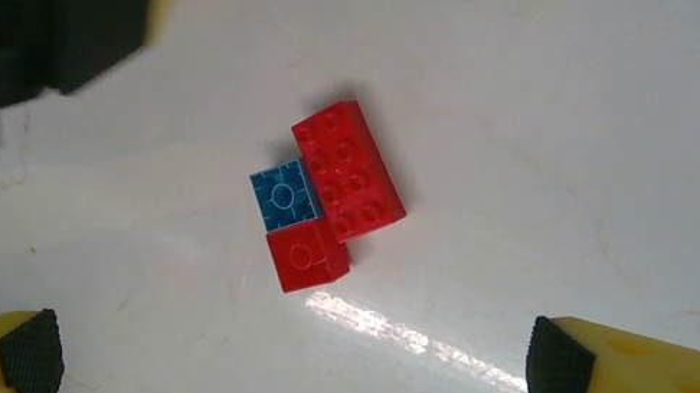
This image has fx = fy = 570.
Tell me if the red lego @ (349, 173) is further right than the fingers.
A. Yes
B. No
A
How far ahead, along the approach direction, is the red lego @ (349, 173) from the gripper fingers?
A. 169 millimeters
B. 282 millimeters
A
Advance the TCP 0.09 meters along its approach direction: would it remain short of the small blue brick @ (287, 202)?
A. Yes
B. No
A
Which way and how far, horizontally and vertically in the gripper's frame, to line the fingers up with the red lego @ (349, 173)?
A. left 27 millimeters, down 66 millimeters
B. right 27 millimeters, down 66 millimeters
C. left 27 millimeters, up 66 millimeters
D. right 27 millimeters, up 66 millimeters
B
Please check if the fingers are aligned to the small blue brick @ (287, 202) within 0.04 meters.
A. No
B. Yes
A
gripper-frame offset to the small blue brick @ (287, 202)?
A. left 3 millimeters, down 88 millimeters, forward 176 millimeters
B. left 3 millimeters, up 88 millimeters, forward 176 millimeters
A
